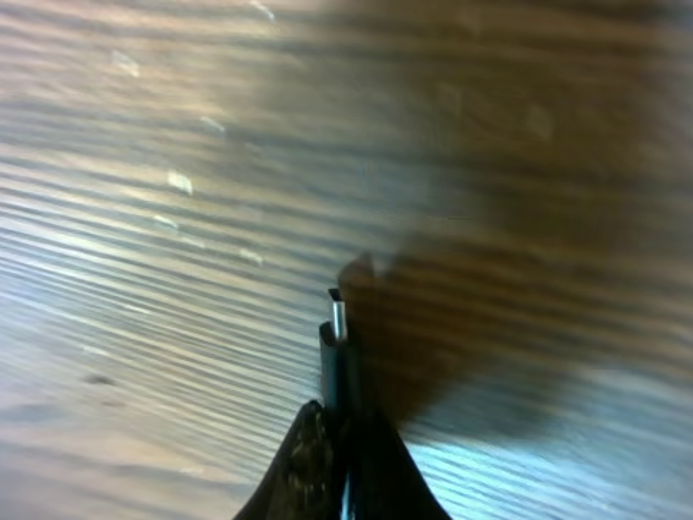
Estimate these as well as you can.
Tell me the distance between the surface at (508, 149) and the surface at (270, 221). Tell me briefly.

Looks like 4.4 cm.

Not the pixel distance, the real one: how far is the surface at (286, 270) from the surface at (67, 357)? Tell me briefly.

Estimated: 8.3 cm.

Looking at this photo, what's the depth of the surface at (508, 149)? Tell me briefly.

Close to 6.9 cm.

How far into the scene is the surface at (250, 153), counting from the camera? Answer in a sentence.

The depth is 8.5 cm.

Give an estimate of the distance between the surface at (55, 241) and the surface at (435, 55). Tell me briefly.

roughly 9.9 cm

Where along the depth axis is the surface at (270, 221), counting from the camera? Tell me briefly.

Somewhere near 8.9 cm.

